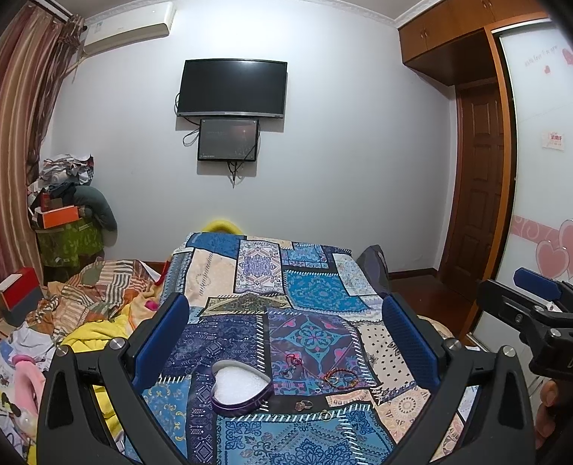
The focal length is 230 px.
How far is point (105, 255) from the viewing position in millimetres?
1473

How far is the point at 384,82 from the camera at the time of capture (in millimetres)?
1504

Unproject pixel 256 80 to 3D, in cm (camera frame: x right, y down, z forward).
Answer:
(-20.1, -103.1, 131.1)

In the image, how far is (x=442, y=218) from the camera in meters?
1.957

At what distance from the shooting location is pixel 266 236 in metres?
1.691

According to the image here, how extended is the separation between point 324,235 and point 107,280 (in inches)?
58.72

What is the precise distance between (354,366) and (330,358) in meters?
0.052

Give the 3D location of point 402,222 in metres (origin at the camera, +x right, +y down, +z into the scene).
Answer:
(1.037, -0.083, 1.873)

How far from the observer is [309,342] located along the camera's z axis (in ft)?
1.385

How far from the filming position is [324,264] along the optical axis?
92.7 cm

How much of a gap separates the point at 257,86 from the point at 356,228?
1.308 m

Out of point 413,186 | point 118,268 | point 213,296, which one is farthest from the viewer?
point 413,186

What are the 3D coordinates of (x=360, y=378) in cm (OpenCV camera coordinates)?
(14.1, 27.8, 35.9)

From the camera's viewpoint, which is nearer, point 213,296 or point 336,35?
point 213,296

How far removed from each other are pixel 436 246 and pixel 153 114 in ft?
9.202

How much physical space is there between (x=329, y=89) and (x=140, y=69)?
147.8 centimetres

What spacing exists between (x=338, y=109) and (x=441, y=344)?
1769 millimetres

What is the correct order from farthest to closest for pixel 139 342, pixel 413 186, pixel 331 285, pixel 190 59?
pixel 413 186
pixel 190 59
pixel 331 285
pixel 139 342

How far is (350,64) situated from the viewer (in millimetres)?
1423

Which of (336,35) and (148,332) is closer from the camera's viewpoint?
(148,332)

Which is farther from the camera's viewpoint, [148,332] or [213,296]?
[213,296]

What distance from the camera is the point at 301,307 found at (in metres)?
0.613

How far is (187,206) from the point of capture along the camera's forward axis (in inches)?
59.96
